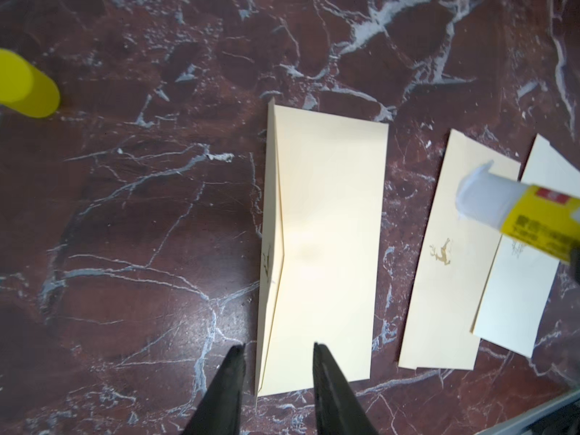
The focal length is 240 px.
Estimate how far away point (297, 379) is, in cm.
20.9
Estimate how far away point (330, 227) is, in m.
0.208
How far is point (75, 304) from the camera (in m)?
0.160
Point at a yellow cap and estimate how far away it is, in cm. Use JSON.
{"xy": [15, 83], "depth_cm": 12.5}
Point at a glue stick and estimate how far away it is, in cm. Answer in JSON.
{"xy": [532, 212], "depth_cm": 10.6}
